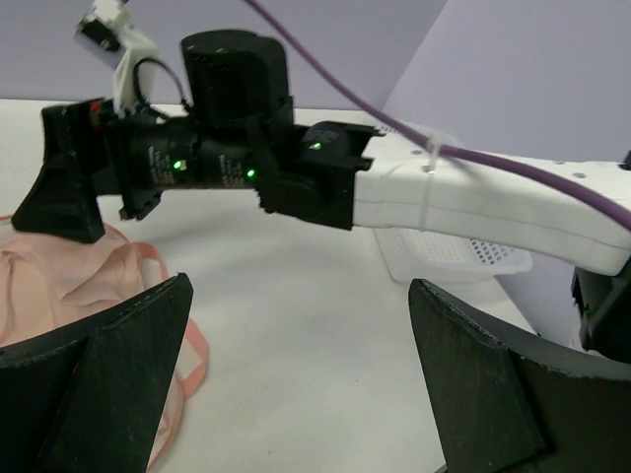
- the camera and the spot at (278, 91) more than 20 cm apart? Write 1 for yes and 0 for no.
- 1
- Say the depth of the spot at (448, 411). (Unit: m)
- around 0.107 m
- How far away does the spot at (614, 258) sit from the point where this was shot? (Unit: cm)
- around 23.6 cm
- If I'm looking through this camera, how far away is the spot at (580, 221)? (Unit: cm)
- around 23.3 cm
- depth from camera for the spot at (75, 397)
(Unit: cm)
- around 7.9 cm
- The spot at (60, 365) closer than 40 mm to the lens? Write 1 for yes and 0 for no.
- 0
